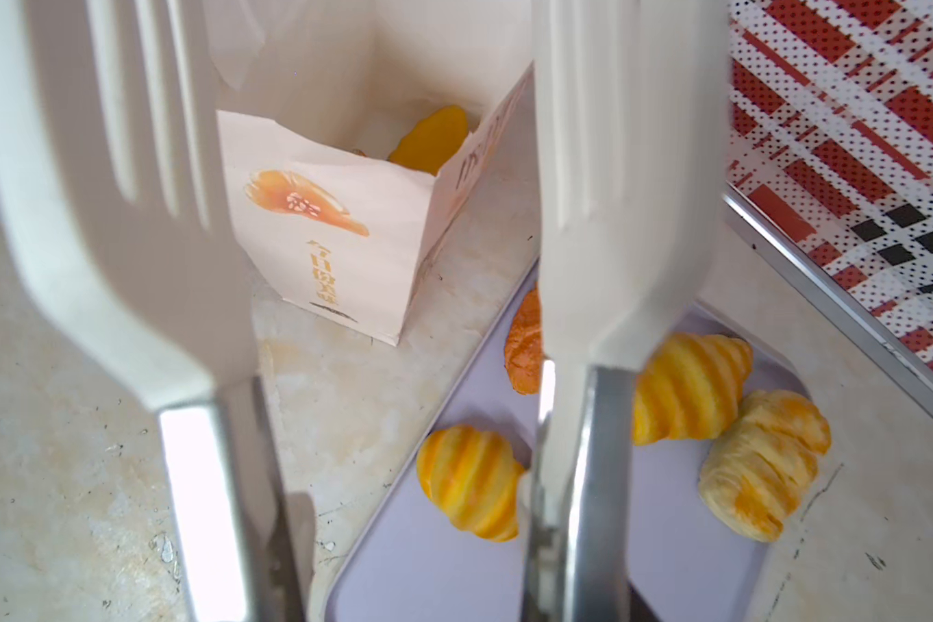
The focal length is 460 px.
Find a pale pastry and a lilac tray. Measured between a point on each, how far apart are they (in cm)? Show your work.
Pale pastry: at (761, 465), depth ≈ 34.6 cm
Lilac tray: at (423, 605), depth ≈ 34.0 cm
Offset in the image plane ≈ 27.1 cm
Depth offset = 34.6 - 34.0 = 0.6 cm
Total distance = √(offset in the image plane² + depth offset²) = √(27.1² + 0.6²) = 27.1 cm
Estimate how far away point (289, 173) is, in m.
0.178
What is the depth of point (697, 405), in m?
0.358
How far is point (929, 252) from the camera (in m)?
0.407
